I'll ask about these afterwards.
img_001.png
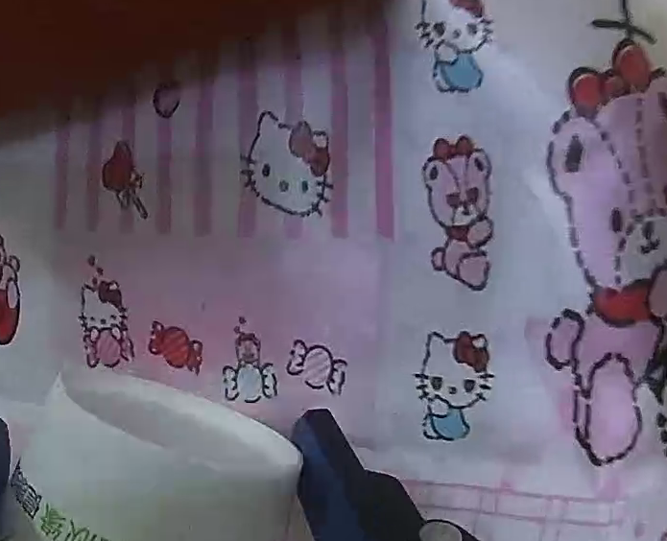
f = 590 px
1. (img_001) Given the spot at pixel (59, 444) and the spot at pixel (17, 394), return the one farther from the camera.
The spot at pixel (17, 394).
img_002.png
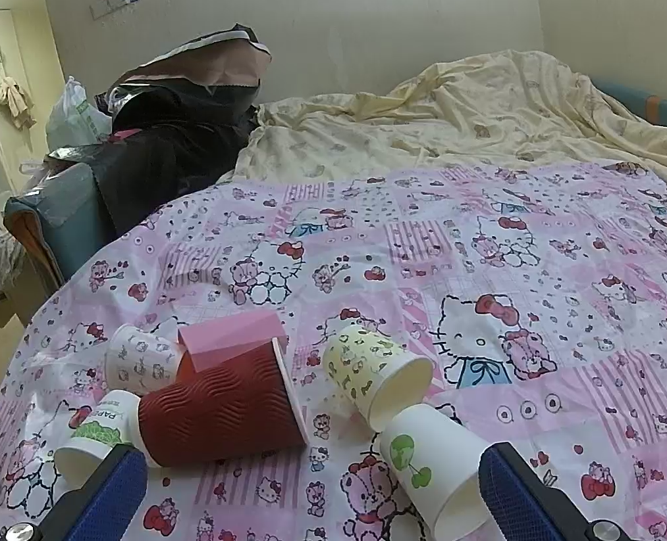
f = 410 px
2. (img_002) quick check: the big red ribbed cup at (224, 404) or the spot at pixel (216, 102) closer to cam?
The big red ribbed cup at (224, 404).
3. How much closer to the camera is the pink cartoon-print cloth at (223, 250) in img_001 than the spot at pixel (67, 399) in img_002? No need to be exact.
8 inches.
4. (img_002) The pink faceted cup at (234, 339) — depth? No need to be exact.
14 inches.
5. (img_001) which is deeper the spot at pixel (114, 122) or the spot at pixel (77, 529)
The spot at pixel (114, 122).
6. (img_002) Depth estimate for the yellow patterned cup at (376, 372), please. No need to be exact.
11 inches.
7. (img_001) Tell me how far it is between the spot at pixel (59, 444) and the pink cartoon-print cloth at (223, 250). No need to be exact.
2 inches.
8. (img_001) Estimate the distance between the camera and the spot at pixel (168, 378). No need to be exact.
5 inches.
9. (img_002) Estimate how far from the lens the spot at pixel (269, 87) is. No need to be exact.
60 inches.
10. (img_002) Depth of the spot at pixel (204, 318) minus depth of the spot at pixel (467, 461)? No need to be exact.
10 inches.
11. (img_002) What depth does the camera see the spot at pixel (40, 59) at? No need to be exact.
95 inches.
